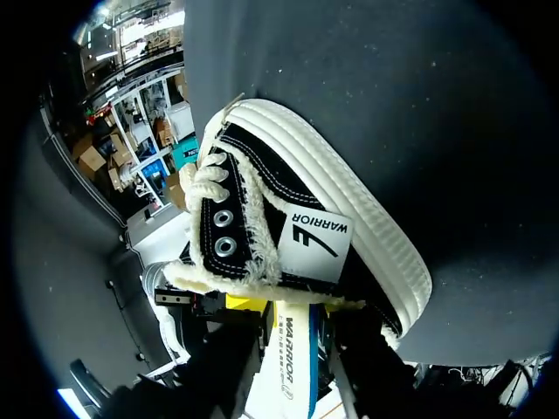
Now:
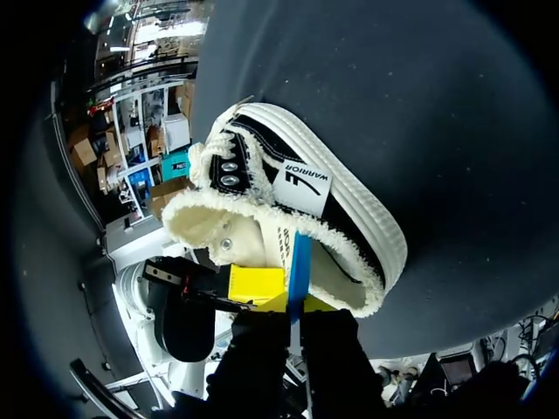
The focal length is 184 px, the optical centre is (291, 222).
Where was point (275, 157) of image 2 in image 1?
[279, 193]
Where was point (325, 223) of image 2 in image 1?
[342, 298]
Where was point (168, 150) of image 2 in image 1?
[176, 140]
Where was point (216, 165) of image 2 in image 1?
[207, 218]
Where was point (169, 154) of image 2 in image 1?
[178, 143]
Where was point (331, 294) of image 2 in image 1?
hidden
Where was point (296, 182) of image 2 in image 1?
[307, 242]
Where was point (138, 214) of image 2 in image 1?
[157, 203]
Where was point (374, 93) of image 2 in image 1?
[413, 97]
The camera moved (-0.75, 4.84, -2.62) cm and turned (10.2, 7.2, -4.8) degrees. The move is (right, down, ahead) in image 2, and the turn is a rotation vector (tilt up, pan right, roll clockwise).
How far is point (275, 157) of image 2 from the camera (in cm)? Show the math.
Same point in image 1: (279, 193)
Lens distortion: small
Corrected for the turn = (279, 193) rotated by (-10.2, -7.2, 4.8) degrees = (257, 224)
Shift in y = 224 - 157 = 67 px
Pixels from centre = 224 - 222 = 2 px
Depth = (focal length * move down - pixels from centre * move ahead) / shift = (184 * 4.84 - 2 * (-2.62)) / 67 = (890.56 - (-5.24)) / 67 = 895.8 / 67 = 13.4 cm
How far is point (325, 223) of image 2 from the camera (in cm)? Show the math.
Same point in image 1: (342, 298)
Lens distortion: too large to triangulate
Depth ≈ 9.8 cm
